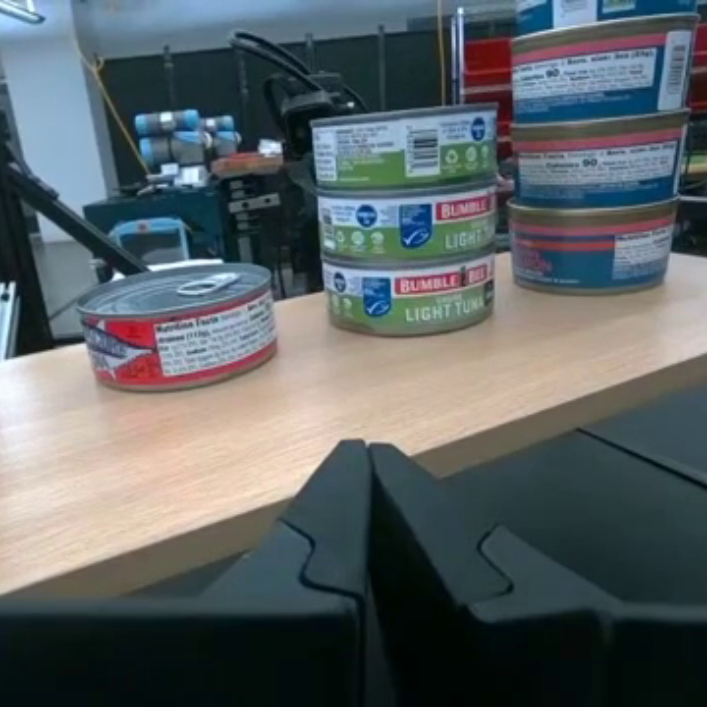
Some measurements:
1. Can you estimate how wide the green-labelled tin seen at x=429, y=297 actually is? Round it.
around 0.03 m
2. how big is the green-labelled tin seen at x=429, y=297 lengthwise
Round it.
around 0.08 m
3. What is the depth value of the blue-and-red-labelled can seen at x=607, y=69? Round it.
around 0.28 m
